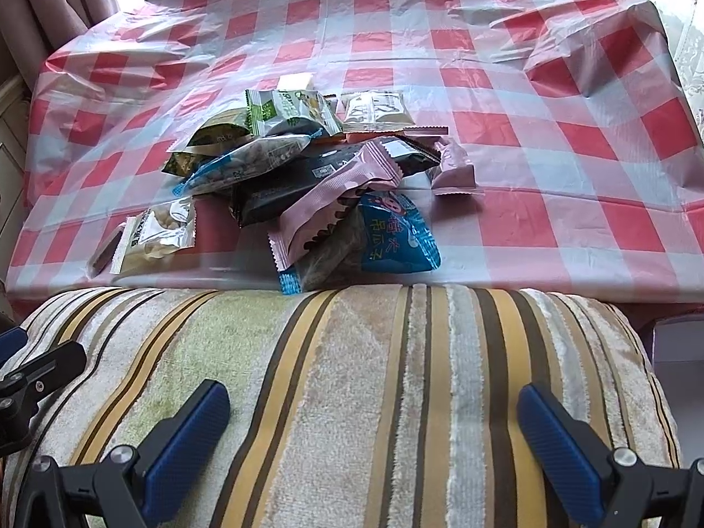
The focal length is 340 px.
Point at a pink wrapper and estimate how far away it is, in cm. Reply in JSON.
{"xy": [313, 217], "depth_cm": 17.0}
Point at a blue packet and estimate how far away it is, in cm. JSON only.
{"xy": [384, 234], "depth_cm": 18.8}
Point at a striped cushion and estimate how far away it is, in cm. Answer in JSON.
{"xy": [372, 497], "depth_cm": 8.2}
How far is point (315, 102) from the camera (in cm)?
25.6
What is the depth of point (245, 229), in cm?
23.6
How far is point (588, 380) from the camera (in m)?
0.110
